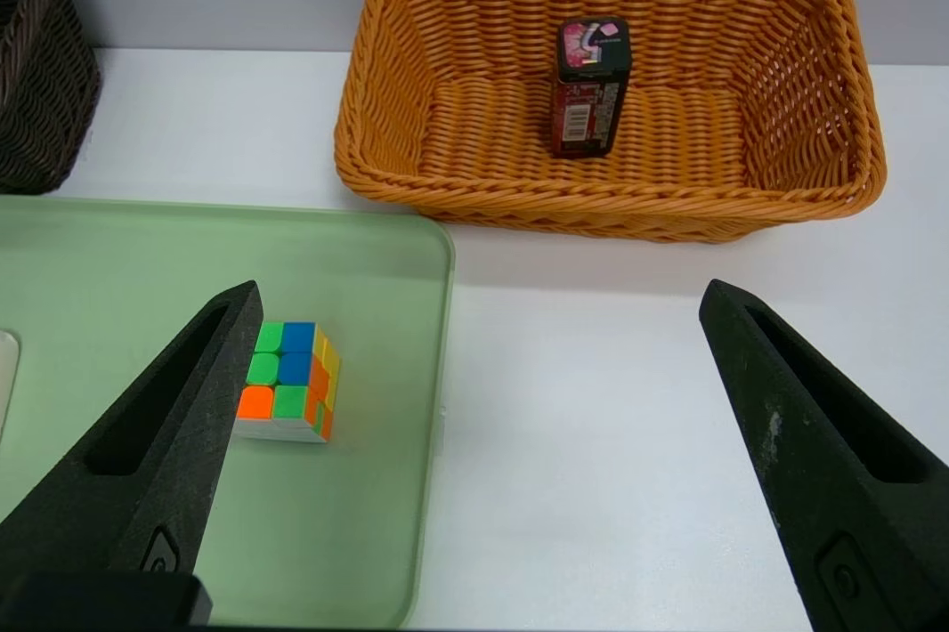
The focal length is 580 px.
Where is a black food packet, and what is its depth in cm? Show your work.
Location: (590, 88)
Edges: (555, 86), (626, 89)
Size in pixels = √((626 - 555)² + (89 - 86)²) = 71 px
Physical size ≈ 4.2 cm
Distance = focal length × physical size / size in pixels = 580 × 4.2 / 71 = 34.3 cm
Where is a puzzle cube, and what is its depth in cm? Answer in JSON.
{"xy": [290, 378], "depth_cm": 31.0}
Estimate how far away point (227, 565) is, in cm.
32.9
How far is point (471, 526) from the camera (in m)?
0.327
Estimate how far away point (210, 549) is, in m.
0.333
